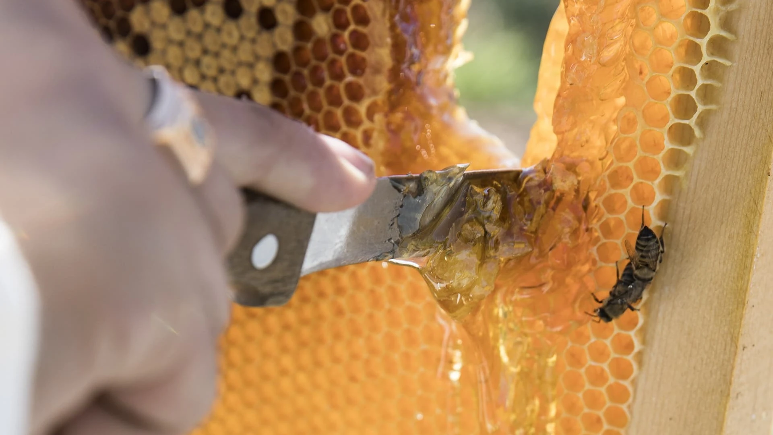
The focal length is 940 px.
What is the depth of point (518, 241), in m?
0.253
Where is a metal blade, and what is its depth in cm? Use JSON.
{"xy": [393, 219], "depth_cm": 20.8}
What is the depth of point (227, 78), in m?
0.276
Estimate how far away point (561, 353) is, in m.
0.262
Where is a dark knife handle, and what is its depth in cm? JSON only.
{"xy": [265, 242], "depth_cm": 17.2}
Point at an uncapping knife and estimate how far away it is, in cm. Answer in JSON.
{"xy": [345, 232], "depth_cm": 19.5}
